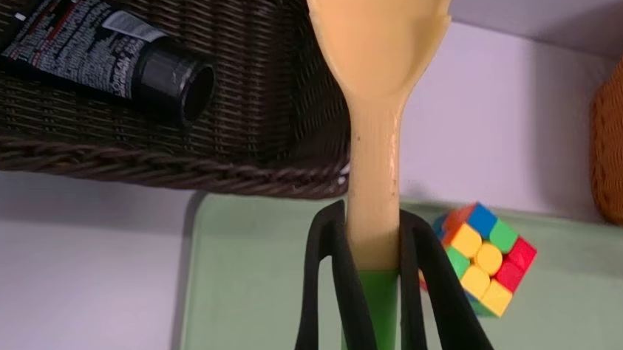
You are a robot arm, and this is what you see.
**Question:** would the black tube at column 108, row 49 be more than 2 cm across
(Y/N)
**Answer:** Y

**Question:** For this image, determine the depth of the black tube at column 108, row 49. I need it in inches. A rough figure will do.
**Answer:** The depth is 11 in.

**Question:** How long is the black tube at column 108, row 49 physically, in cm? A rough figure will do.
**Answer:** Around 14 cm, longest side.

